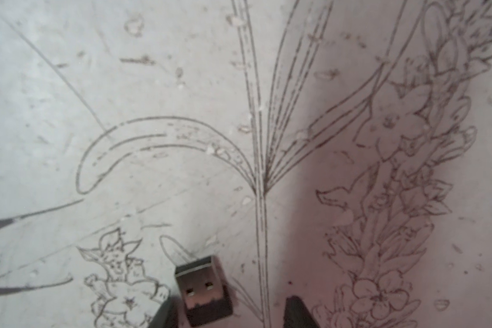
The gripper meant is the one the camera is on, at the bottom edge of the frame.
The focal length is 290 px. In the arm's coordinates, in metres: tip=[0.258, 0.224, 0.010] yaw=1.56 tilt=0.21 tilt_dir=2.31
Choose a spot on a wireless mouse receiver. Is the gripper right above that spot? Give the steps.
Wireless mouse receiver: at (204, 291)
Spot straight below the gripper: (233, 311)
Gap right in the picture ~ -0.009 m
Gap up in the picture ~ 0.009 m
Picture right, in the arm's axes = (cos(yaw), sin(yaw)) = (cos(1.56), sin(1.56)) = (0.011, 1.000)
Picture up, in the arm's axes = (-sin(yaw), cos(yaw)) = (-1.000, 0.011)
Move = gap right * picture right + gap up * picture up = -0.009 * (0.011, 1.000) + 0.009 * (-1.000, 0.011) = (-0.009, -0.009) m
Target = tip + move = (0.258, 0.224) + (-0.009, -0.009) = (0.249, 0.215) m
Distance to move = sqrt((-0.009)**2 + (-0.009)**2) = 0.013 m
Lined up (within 0.02 m)? 0.013 < 0.02, so yes
